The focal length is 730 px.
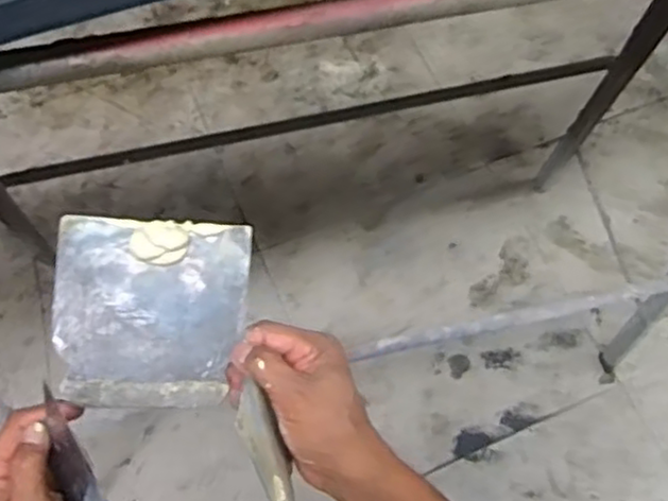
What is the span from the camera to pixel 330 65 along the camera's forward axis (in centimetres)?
187.1

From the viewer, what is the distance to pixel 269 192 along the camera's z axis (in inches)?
71.19

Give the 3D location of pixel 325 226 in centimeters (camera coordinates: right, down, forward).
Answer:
(-2.1, -6.0, 181.3)

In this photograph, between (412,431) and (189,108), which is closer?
(412,431)

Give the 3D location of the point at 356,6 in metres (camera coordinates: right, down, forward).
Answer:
(0.017, -0.181, 0.540)

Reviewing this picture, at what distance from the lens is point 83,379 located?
0.447m

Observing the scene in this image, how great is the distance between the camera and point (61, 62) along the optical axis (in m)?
0.515

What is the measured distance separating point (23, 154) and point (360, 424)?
63.90 inches

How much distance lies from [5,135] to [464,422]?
4.344ft

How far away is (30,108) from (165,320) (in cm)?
157.3

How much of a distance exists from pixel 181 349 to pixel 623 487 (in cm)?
126.9

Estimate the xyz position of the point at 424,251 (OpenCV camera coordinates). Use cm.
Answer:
(21.0, 0.1, 168.9)

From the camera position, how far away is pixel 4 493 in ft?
1.415

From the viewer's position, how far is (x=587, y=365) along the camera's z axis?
1554 millimetres

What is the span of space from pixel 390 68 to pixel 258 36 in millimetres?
1417

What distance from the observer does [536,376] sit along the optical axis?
5.108 ft

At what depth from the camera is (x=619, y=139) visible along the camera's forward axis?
181.9 cm

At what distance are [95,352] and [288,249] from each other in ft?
4.438

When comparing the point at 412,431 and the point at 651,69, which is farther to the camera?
the point at 651,69

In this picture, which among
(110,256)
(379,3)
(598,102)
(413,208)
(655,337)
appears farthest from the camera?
(413,208)

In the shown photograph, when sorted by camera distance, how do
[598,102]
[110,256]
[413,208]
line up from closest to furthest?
[110,256] < [598,102] < [413,208]

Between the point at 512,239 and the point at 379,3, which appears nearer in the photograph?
the point at 379,3

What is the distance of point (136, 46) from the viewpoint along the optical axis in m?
0.525
